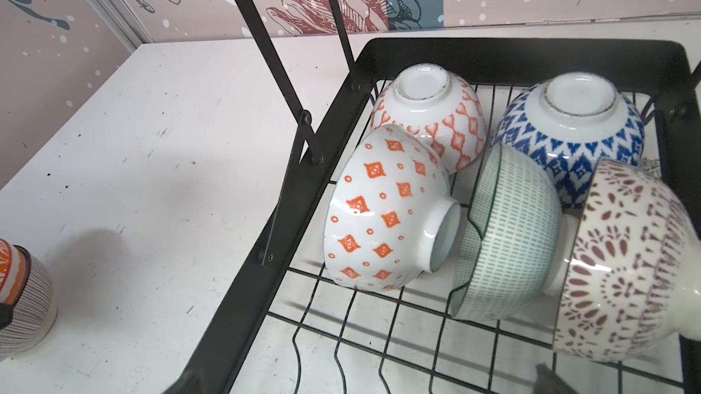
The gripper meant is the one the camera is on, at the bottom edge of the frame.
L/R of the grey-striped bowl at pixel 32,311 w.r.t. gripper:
Left
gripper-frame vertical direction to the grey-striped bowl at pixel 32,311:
Down
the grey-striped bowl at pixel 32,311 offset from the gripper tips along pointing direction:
16 cm
